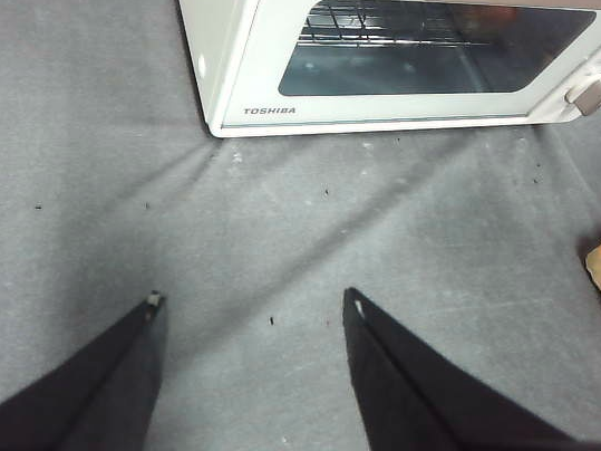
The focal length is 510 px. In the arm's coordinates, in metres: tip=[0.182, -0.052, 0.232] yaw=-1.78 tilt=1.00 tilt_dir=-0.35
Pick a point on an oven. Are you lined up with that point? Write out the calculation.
Oven: pixel (260, 61)
Spot straight below the gripper: (181, 449)
Error right in the image ≈ 0.023 m
Error up in the image ≈ 0.204 m
Image right, in the arm's axes = (cos(yaw), sin(yaw)) = (cos(-1.78), sin(-1.78)) = (-0.208, -0.978)
Image up, in the arm's axes = (-sin(yaw), cos(yaw)) = (0.978, -0.208)
Move = error right × image right + error up × image up = 0.023 × (-0.208, -0.978) + 0.204 × (0.978, -0.208) = (0.195, -0.065) m
Target = tip + move = (0.182, -0.052) + (0.195, -0.065) = (0.377, -0.117) m
Distance to move = √(0.195² + (-0.065)²) = 0.206 m
Lined up (within 0.02 m)? 0.206 ≥ 0.02, so no
